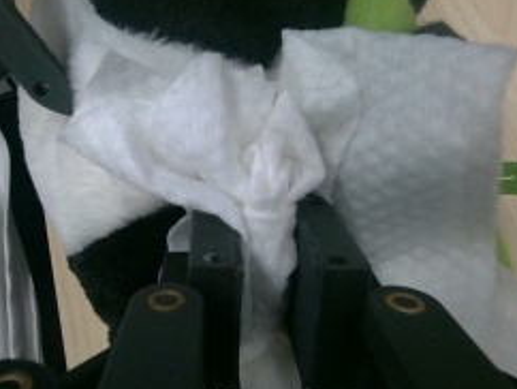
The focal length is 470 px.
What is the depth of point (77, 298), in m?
0.220
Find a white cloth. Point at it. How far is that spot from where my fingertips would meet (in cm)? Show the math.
Where the fingertips would meet: pixel (247, 228), depth ≈ 11.2 cm
White cloth: pixel (364, 122), depth ≈ 8.9 cm
Forward = object depth − fingertip depth = 8.9 − 11.2 = -2.3 cm
Right of the fingertips ≈ 2.1 cm
Down from the fingertips ≈ -2.2 cm
Total distance = √(forward² + right² + down²) = √((-2.3)² + 2.1² + (-2.2)²) = 3.8 cm
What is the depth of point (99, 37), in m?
0.114
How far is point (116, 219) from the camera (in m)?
0.127
